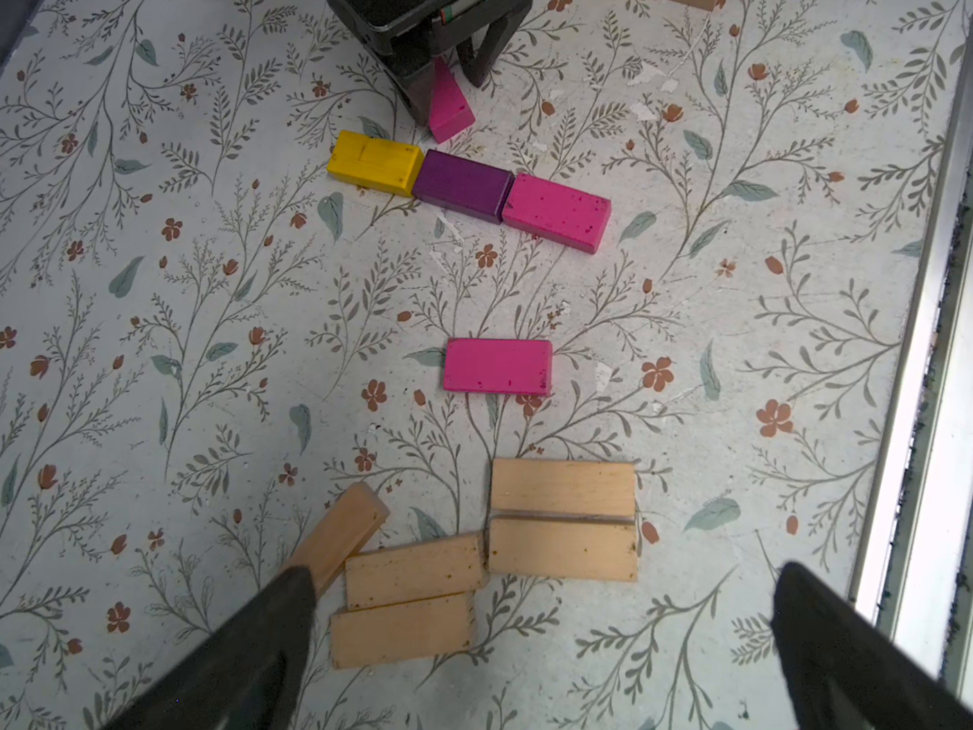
(1) Looking at the picture, what's the actual width of the loose magenta bar?
Solution: about 2.8 centimetres
(2) Looking at this photo, what's the depth of the tan blocks?
Solution: about 23.8 centimetres
(3) dist the loose magenta bar at (497, 365) to the tan blocks at (563, 530)?
Solution: about 8.8 centimetres
(4) What is the length of the loose magenta bar at its widest or tallest, whichever is longer?
Solution: about 6.1 centimetres
